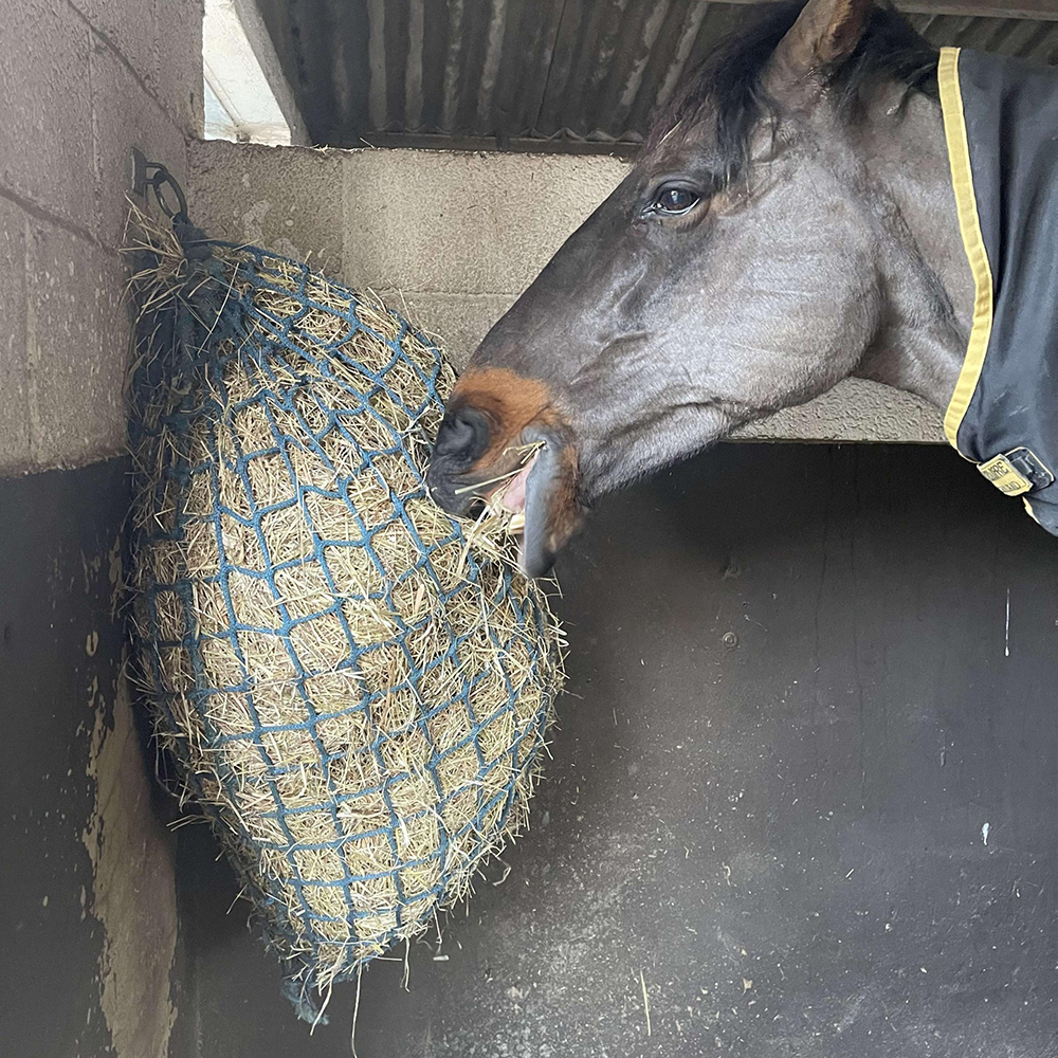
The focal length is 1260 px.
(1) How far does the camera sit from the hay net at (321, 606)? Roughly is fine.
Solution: Approximately 127 centimetres.
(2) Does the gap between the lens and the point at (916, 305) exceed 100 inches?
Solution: no
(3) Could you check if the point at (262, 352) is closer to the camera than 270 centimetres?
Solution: yes
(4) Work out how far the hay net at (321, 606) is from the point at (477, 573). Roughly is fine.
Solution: About 17 centimetres apart.
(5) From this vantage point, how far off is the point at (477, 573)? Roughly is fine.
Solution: That's 134 centimetres.
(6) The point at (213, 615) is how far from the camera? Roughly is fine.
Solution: The camera is 128 centimetres from the point at (213, 615).
